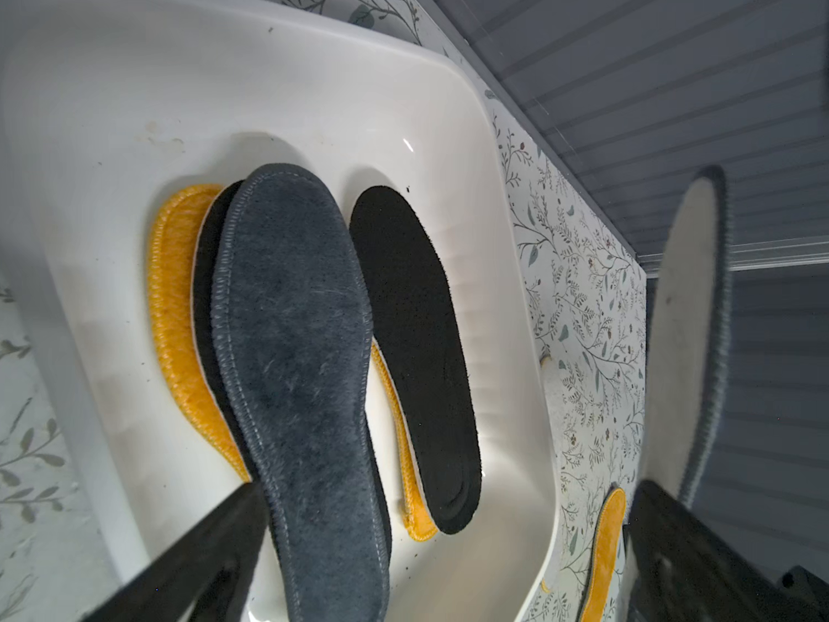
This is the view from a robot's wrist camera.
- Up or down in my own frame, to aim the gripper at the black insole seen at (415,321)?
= down
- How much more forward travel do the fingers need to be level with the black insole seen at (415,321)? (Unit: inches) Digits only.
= 6.3
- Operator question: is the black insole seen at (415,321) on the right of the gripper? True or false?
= false
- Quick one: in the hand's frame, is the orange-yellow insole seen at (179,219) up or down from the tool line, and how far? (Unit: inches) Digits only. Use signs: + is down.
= -1.4
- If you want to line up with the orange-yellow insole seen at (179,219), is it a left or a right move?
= left
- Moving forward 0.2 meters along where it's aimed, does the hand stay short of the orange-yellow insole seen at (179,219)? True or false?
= false
